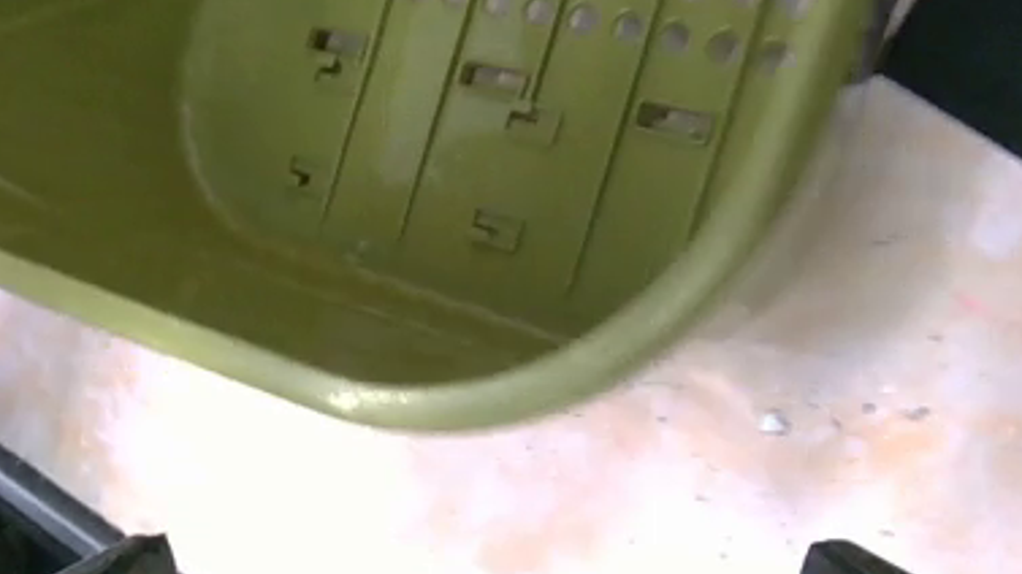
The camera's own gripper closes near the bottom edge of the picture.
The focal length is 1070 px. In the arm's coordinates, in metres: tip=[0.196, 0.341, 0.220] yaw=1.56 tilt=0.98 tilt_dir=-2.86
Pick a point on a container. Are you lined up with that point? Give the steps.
Container: at (391, 90)
Going straight down, the gripper lands at: (756, 515)
Error right in the picture ≈ -0.121 m
Error up in the picture ≈ 0.146 m
Picture right, in the arm's axes = (cos(yaw), sin(yaw)) = (cos(1.56), sin(1.56)) = (0.011, 1.000)
Picture up, in the arm's axes = (-sin(yaw), cos(yaw)) = (-1.000, 0.011)
Move = error right * picture right + error up * picture up = -0.121 * (0.011, 1.000) + 0.146 * (-1.000, 0.011) = (-0.147, -0.119) m
New position = tip + move = (0.196, 0.341) + (-0.147, -0.119) = (0.049, 0.222) m
Distance to move = sqrt((-0.147)^2 + (-0.119)^2) = 0.189 m
Lined up (within 0.02 m)? 0.189 >= 0.02, so no
